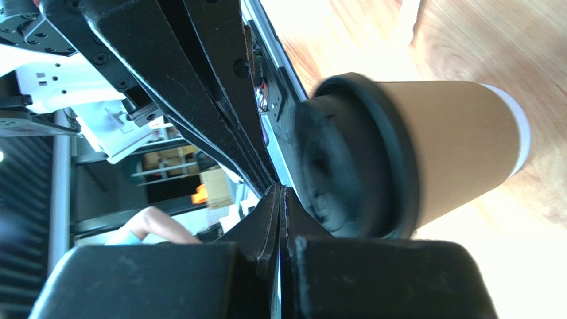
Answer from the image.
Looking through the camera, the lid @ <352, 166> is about 109 millimetres away.
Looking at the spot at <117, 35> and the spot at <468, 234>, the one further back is the spot at <468, 234>.
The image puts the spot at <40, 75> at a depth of 364 millimetres.
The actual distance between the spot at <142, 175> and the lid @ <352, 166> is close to 5539 millimetres.
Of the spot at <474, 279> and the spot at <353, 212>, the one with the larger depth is the spot at <353, 212>.
